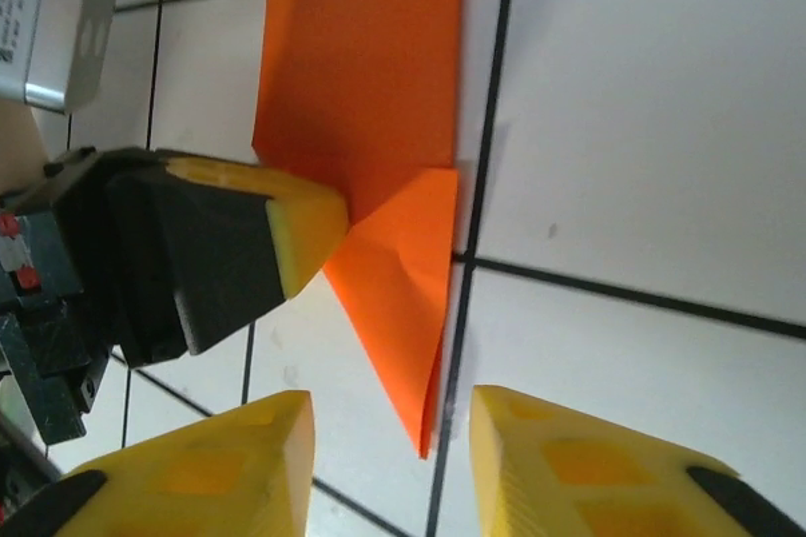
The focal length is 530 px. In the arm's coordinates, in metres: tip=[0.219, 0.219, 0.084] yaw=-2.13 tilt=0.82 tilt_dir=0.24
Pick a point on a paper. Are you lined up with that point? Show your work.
Paper: pixel (365, 68)
Where the gripper would land, going straight down: (546, 351)
Error right in the picture ~ -0.062 m
Error up in the picture ~ 0.097 m
Picture right, in the arm's axes = (cos(yaw), sin(yaw)) = (cos(-2.13), sin(-2.13)) = (-0.531, -0.848)
Picture up, in the arm's axes = (-sin(yaw), cos(yaw)) = (0.848, -0.531)
Move = error right * picture right + error up * picture up = -0.062 * (-0.531, -0.848) + 0.097 * (0.848, -0.531) = (0.115, 0.001) m
Target = tip + move = (0.219, 0.219) + (0.115, 0.001) = (0.334, 0.220) m
Distance to move = sqrt(0.115**2 + 0.001**2) = 0.115 m
Lined up (within 0.02 m)? 0.115 >= 0.02, so no
